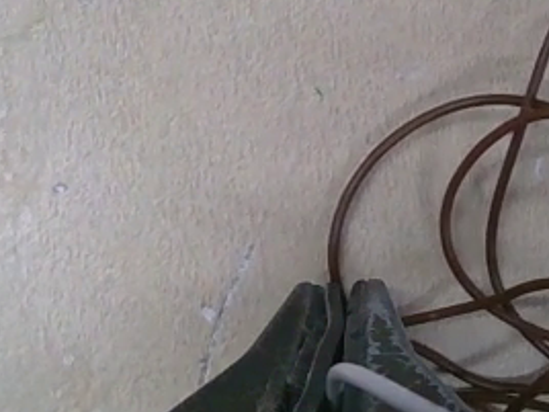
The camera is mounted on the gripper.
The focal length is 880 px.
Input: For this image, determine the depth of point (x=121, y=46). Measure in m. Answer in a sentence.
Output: Measured from the camera, point (x=121, y=46) is 0.151 meters away.
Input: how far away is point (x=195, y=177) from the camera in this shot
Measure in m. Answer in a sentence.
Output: The range from the camera to point (x=195, y=177) is 0.153 meters.
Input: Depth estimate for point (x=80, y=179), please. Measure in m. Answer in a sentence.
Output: Measured from the camera, point (x=80, y=179) is 0.152 meters away.
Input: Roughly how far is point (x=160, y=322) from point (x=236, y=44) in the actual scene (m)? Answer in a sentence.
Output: Measured point to point, point (x=160, y=322) and point (x=236, y=44) are 0.049 meters apart.
